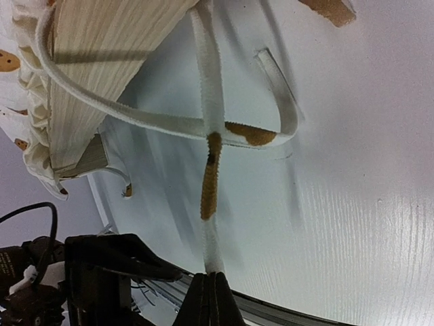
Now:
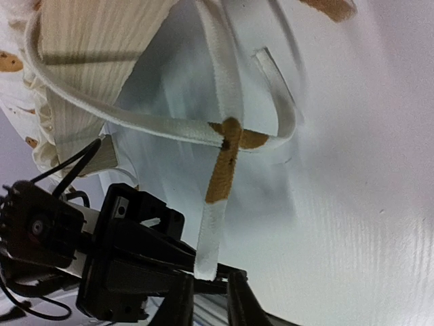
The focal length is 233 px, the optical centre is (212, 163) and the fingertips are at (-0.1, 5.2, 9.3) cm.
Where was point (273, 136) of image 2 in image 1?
[276, 132]
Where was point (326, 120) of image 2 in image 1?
[326, 117]
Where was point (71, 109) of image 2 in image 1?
[72, 109]
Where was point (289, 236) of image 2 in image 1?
[291, 227]
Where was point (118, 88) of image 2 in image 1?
[122, 87]
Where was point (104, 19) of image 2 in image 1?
[123, 17]
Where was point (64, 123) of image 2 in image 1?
[62, 124]
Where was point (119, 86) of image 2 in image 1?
[123, 85]
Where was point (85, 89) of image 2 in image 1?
[91, 88]
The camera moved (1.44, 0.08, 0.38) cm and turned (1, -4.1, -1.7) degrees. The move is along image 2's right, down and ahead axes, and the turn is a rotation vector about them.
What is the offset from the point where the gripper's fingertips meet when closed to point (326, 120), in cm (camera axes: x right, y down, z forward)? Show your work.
Same point in image 1: (326, 117)
Lens distortion: too large to triangulate
Estimated depth ≈ 11.5 cm
Right of the camera ≈ 6.2 cm
Down from the camera ≈ -2.3 cm
From the fingertips = (right, down, depth) − fingertips = (6.2, -2.3, 11.5) − (-0.1, 5.2, 9.3) = (6.3, -7.5, 2.2) cm
Would the fingertips close on that exact spot? no
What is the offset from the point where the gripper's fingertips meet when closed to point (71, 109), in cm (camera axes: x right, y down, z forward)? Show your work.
Same point in image 1: (72, 109)
Lens distortion: significant, but it mostly cancels in the depth
With the camera's turn undone = (72, 109) rotated by (-1, 4.1, 1.7) degrees = (96, 112)
Parallax in x = 96 − 71 = 25 px
Pixels from centre = 96 − 212 = -116 px
Depth = (focal length × move right − pixels from centre × move ahead) ÷ parallax = (233 × 1.44 − (-116) × 0.38) ÷ 25 = (335.52 − (-44.08)) ÷ 25 = 379.6 ÷ 25 = 15.2 cm
Right of the camera ≈ -10.7 cm
Down from the camera ≈ -4.1 cm
From the fingertips = (right, down, depth) − fingertips = (-10.7, -4.1, 15.2) − (-0.1, 5.2, 9.3) = (-10.6, -9.3, 5.9) cm
Would the fingertips close on that exact spot? no
